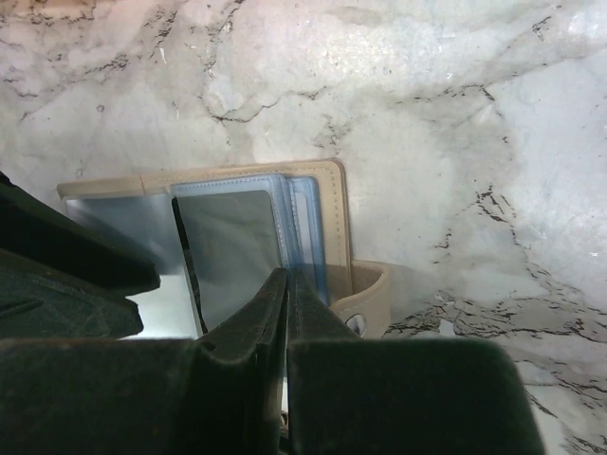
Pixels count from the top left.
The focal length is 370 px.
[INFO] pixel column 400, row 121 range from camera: 12.8 centimetres
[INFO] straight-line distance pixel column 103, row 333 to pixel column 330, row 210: 10.0 centimetres
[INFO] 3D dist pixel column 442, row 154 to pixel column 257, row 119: 7.3 centimetres
